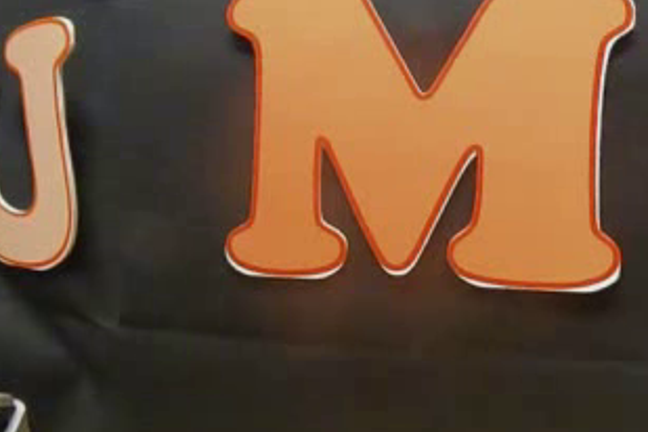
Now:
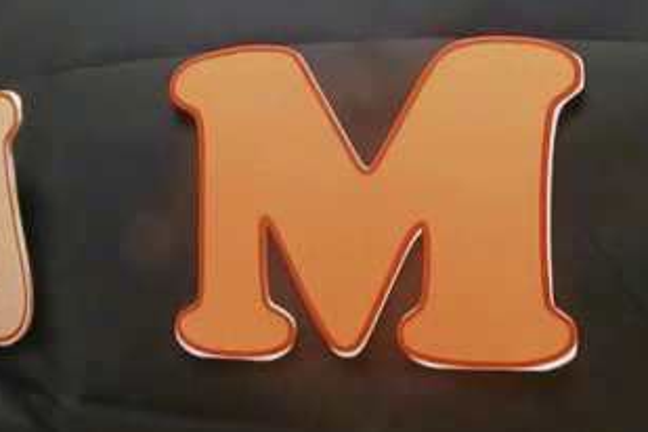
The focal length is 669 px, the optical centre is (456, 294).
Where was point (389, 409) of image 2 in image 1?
[433, 330]
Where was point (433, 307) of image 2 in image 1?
[482, 228]
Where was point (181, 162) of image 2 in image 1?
[236, 86]
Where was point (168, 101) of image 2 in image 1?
[225, 27]
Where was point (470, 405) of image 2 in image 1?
[513, 326]
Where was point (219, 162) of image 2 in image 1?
[276, 85]
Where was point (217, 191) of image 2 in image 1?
[273, 113]
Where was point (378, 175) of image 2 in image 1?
[434, 100]
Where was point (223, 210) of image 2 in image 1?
[279, 131]
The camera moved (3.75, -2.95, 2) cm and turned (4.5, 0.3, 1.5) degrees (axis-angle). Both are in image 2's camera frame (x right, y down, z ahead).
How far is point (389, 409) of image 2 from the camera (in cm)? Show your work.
In image 1: (433, 330)
Lens distortion: too large to triangulate
Estimated depth ≈ 56.1 cm
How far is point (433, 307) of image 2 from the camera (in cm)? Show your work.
In image 1: (482, 228)
Lens distortion: too large to triangulate
Estimated depth ≈ 53.4 cm
